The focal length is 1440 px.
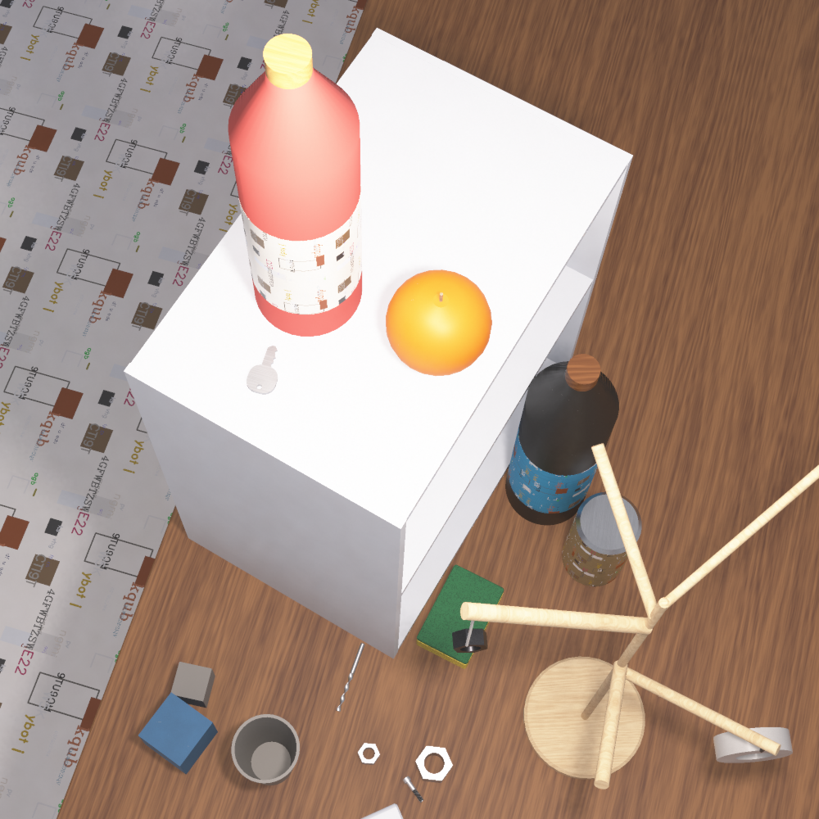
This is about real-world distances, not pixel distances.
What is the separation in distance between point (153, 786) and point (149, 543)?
2.950 ft

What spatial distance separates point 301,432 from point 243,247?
0.172 metres

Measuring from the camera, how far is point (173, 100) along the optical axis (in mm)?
2640

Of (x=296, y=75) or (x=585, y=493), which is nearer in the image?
(x=296, y=75)

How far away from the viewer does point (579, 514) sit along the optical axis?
143.6 centimetres

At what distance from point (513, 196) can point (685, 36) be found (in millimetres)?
712

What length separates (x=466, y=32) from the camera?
1807 mm

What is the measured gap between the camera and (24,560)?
2296 mm

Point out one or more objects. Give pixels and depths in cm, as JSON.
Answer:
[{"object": "cube", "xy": [193, 684], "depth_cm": 144.8}, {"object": "nut", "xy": [474, 640], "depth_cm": 116.1}]

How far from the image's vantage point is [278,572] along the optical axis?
4.744 feet

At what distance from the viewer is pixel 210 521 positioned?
4.657 ft

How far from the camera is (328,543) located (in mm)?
1249

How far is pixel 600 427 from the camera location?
4.390ft

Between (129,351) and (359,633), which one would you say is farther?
(129,351)

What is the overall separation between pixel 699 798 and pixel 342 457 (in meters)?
0.592

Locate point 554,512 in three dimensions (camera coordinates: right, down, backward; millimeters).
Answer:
(153, 108, -1517)

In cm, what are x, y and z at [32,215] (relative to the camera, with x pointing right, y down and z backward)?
(-66.4, -34.1, -253.9)

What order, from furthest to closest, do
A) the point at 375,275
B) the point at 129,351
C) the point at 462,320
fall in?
the point at 129,351 > the point at 375,275 > the point at 462,320
